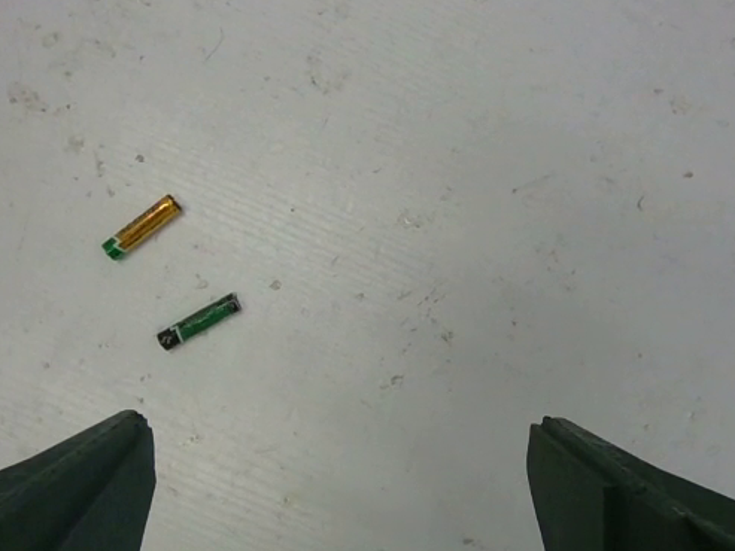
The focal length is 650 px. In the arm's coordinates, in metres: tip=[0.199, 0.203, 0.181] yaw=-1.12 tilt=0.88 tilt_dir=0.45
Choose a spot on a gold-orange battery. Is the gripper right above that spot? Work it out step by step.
Gold-orange battery: pixel (131, 236)
Spot straight below the gripper: (344, 381)
Gap right in the image ≈ -0.106 m
Gap up in the image ≈ 0.071 m
Image right, in the arm's axes = (cos(yaw), sin(yaw)) = (cos(-1.12), sin(-1.12)) = (0.436, -0.900)
Image up, in the arm's axes = (-sin(yaw), cos(yaw)) = (0.900, 0.436)
Move = gap right × image right + gap up × image up = -0.106 × (0.436, -0.900) + 0.071 × (0.900, 0.436) = (0.018, 0.126) m
Target = tip + move = (0.199, 0.203) + (0.018, 0.126) = (0.217, 0.329) m
Distance to move = √(0.018² + 0.126²) = 0.127 m
Lined up (within 0.02 m)? 0.127 ≥ 0.02, so no
